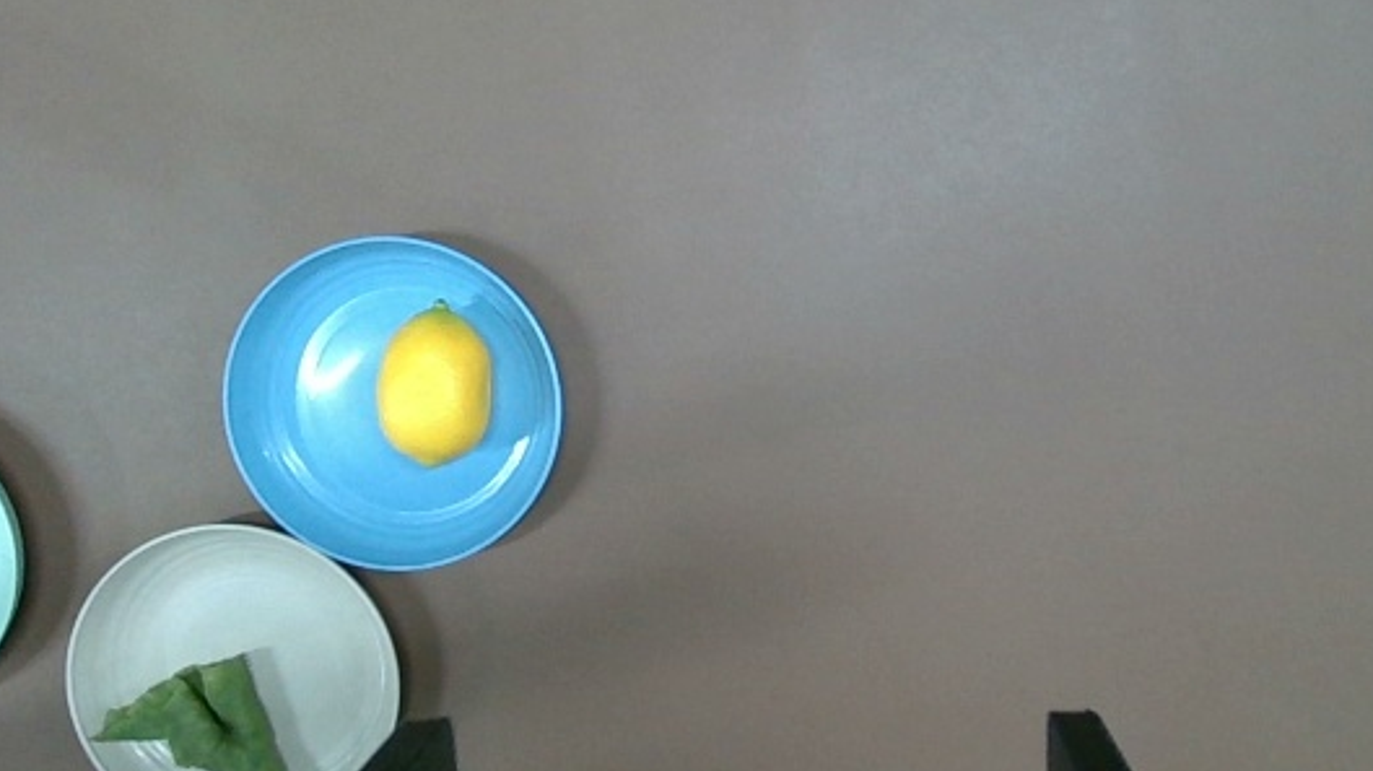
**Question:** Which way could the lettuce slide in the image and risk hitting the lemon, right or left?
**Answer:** Right.

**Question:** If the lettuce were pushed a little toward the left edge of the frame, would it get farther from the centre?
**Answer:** Yes.

